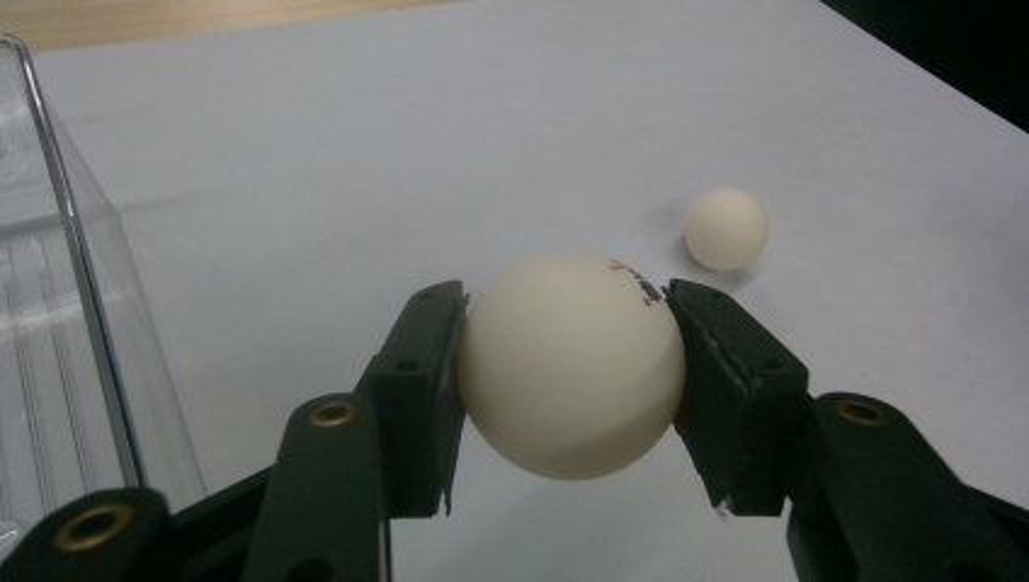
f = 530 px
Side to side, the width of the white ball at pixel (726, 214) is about 3.6 centimeters.
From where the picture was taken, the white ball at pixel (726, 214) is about 23.6 centimeters away.
